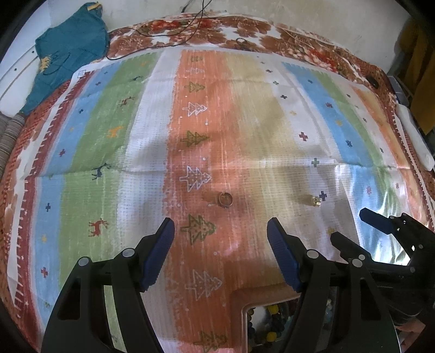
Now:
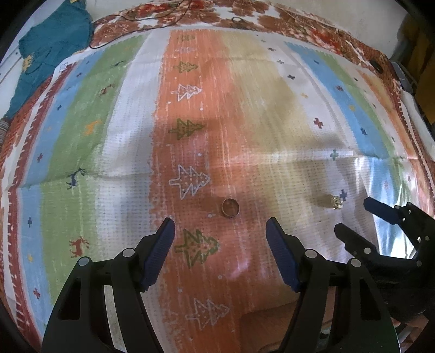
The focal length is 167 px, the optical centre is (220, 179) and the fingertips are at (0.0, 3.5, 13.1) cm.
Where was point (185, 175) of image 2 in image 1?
[192, 173]
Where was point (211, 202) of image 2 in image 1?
[211, 195]
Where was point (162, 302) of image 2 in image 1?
[166, 272]
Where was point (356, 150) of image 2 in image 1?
[337, 159]
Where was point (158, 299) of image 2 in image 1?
[163, 270]
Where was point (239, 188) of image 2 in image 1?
[233, 185]
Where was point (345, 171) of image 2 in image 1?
[325, 176]
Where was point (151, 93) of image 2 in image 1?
[166, 107]
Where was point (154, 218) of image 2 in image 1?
[165, 205]
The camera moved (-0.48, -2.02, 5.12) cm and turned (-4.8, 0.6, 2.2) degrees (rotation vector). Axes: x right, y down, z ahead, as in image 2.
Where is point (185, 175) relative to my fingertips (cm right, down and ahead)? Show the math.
Same point in image 1: (192, 173)
Lens distortion: small
Corrected for the turn = (192, 173) rotated by (4.8, -0.6, -2.2) degrees = (190, 160)
Parallax in y = 160 - 175 = -15 px
Pixels from centre = 160 - 179 = -19 px
Depth = (focal length · move down - pixels from centre · move ahead) / parallax = (167 · (-2.02) - (-19) · 5.12) / (-15) = (-337.34 - (-97.28)) / (-15) = -240.06 / (-15) = 16.0 cm
Right of the camera = (x - centre x) · depth / focal length = (185 - 220) · 16.0 / 167 = -3.4 cm
Down from the camera = (y - centre y) · depth / focal length = (175 - 179) · 16.0 / 167 = -0.4 cm
From the fingertips = (right, down, depth) - fingertips = (-3.4, -0.4, 16.0) - (0.0, 3.5, 13.1) = (-3.4, -3.9, 2.9) cm
Would closing now pinch that exact spot? no
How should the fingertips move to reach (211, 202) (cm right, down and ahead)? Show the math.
Same point in image 1: (211, 195)
Lens distortion: small
Corrected for the turn = (211, 195) rotated by (4.8, -0.6, -2.2) degrees = (210, 181)
Parallax in y = 181 - 202 = -21 px
Pixels from centre = 181 - 179 = 2 px
Depth = (focal length · move down - pixels from centre · move ahead) / parallax = (167 · (-2.02) - 2 · 5.12) / (-21) = (-337.34 - 10.24) / (-21) = -347.58 / (-21) = 16.6 cm
Right of the camera = (x - centre x) · depth / focal length = (211 - 220) · 16.6 / 167 = -0.9 cm
Down from the camera = (y - centre y) · depth / focal length = (202 - 179) · 16.6 / 167 = 2.3 cm
From the fingertips = (right, down, depth) - fingertips = (-0.9, 2.3, 16.6) - (0.0, 3.5, 13.1) = (-0.9, -1.2, 3.5) cm
Would closing now pinch that exact spot? no
